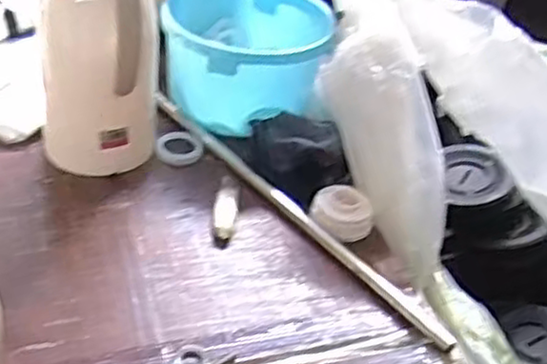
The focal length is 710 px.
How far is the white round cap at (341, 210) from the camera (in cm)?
75.0
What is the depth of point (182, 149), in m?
0.84
